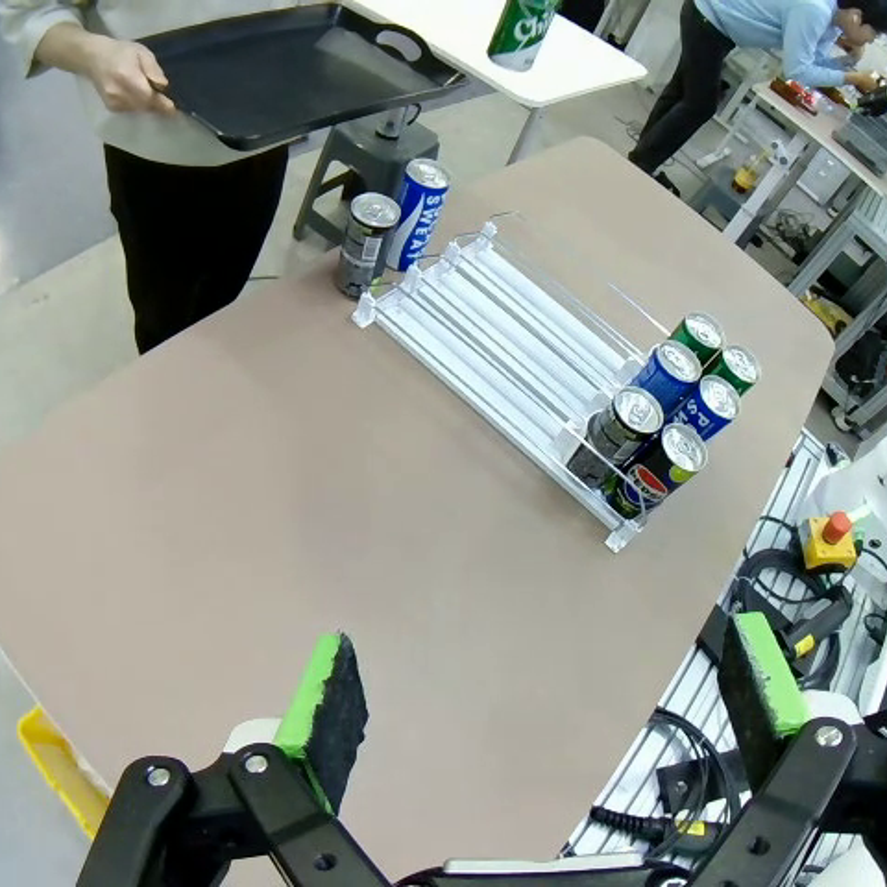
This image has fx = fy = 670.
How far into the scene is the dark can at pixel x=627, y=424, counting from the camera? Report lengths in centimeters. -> Roughly 60.0cm.
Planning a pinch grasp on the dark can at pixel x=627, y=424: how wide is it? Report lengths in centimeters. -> Roughly 5.2cm.
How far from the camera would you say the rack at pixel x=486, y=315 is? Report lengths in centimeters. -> Roughly 77.6cm.
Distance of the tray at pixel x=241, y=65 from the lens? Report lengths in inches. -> Roughly 26.0in.
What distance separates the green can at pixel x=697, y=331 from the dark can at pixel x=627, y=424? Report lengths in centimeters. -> Roughly 16.4cm.
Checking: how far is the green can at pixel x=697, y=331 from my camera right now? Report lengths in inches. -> Roughly 26.9in.
